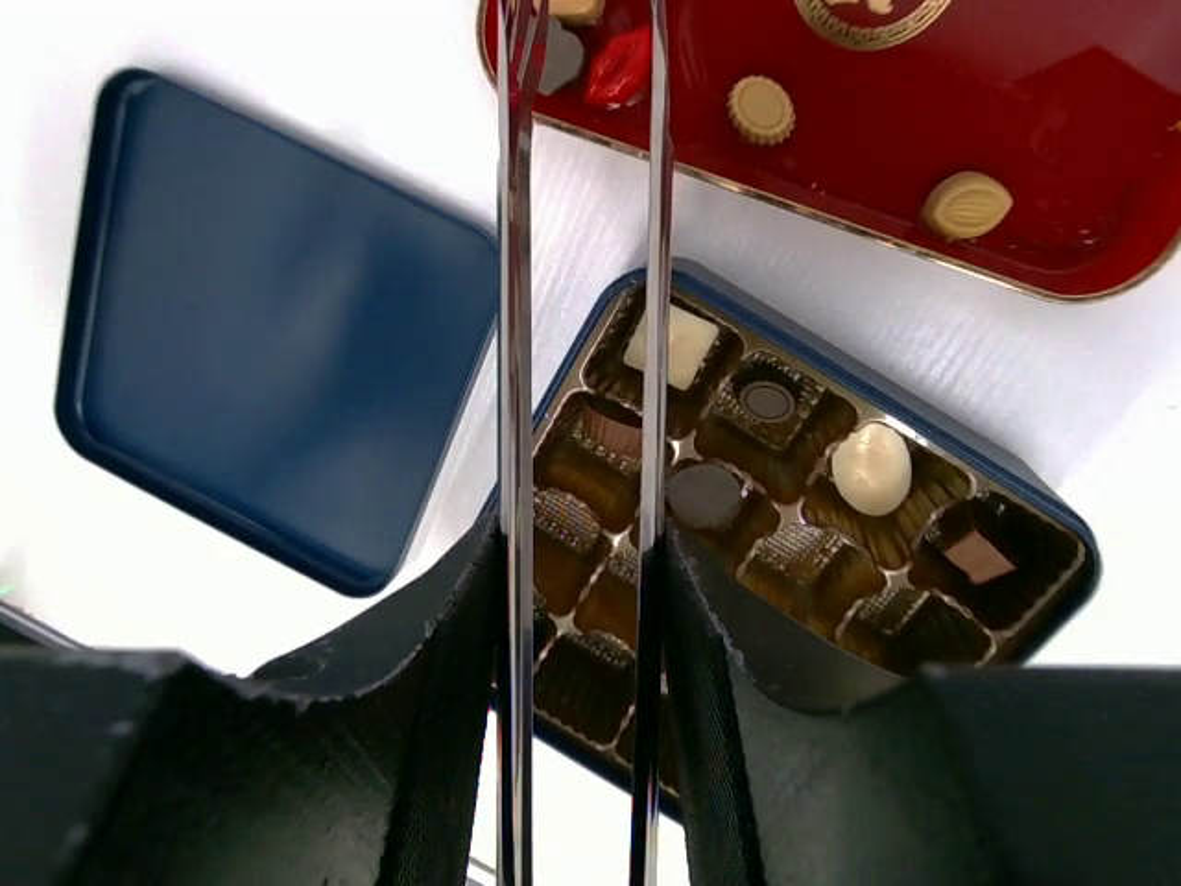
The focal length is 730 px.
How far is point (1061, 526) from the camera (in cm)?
22.9
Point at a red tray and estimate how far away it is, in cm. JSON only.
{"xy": [1052, 96], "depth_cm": 23.3}
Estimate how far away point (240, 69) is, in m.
0.283
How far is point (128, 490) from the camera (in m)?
0.363
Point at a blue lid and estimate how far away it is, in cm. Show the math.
Pixel: (281, 318)
Edge pixels: (77, 247), (452, 430)
Apparent size = √((452 - 77)² + (430 - 247)²) = 417 px
Physical size ≈ 18.6 cm
Distance from the camera = focal length · physical size / apparent size = 730 · 18.6 / 417 = 32.6 cm
